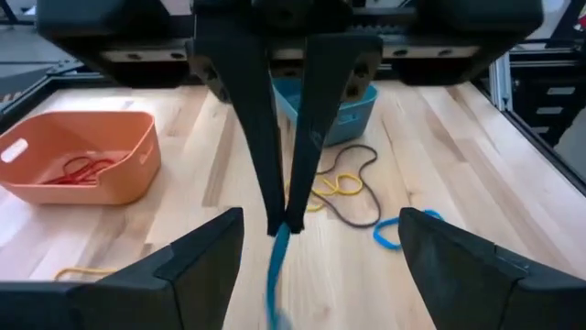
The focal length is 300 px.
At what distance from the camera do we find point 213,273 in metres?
0.077

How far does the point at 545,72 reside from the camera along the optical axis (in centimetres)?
51.1

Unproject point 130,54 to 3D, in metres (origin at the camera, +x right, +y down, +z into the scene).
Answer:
(-0.070, -0.048, 0.125)

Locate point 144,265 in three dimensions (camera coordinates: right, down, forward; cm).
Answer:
(-3.3, 2.1, 6.5)

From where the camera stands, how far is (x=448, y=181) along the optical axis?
0.332m

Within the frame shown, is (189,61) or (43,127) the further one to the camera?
(43,127)

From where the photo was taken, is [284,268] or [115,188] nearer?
[284,268]

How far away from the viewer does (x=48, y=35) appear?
0.348ft

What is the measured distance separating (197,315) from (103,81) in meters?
0.565

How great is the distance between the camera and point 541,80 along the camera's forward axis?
0.518 m

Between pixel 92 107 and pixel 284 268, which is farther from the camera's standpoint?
pixel 92 107

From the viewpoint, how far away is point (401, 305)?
0.757 feet

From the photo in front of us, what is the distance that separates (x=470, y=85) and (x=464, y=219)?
0.310m

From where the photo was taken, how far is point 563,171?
1.111ft

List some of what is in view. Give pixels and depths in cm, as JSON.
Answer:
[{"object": "orange basket", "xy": [79, 170], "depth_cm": 34.9}]

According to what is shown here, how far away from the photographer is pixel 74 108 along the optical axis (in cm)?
46.6

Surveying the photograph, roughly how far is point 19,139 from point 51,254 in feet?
0.485

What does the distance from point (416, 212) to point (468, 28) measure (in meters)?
0.067
